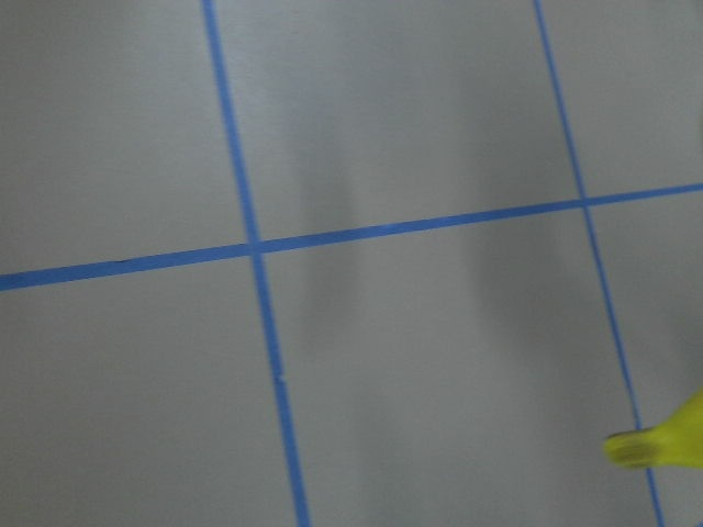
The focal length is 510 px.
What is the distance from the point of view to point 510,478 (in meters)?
0.464

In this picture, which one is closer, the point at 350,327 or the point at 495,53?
the point at 350,327

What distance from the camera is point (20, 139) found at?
0.336 meters

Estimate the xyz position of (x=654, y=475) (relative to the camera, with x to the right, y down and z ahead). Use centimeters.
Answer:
(32.7, 22.7, 54.9)

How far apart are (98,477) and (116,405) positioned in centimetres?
4.5

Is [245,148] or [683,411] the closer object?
[683,411]

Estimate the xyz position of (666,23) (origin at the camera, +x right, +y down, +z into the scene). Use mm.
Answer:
(438, -338, 706)

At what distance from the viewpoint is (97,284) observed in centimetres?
34.2

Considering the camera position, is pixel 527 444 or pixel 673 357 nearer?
pixel 527 444

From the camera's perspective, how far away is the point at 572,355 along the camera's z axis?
0.522m

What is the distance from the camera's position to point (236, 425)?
1.200ft

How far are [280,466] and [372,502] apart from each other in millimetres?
84

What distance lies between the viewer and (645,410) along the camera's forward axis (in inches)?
21.98

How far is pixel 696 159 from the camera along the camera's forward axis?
684 millimetres

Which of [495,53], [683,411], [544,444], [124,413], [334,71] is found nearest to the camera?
[683,411]

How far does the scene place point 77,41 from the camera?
362mm

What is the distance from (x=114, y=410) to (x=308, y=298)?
0.157 meters

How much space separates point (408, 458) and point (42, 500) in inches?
10.28

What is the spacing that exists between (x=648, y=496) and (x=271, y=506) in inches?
16.45

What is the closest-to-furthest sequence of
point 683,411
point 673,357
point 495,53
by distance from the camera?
point 683,411
point 495,53
point 673,357

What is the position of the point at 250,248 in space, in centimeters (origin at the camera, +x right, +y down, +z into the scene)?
(-7.7, -1.3, 39.3)

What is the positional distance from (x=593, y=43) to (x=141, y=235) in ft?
1.894

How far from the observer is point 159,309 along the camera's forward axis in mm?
356
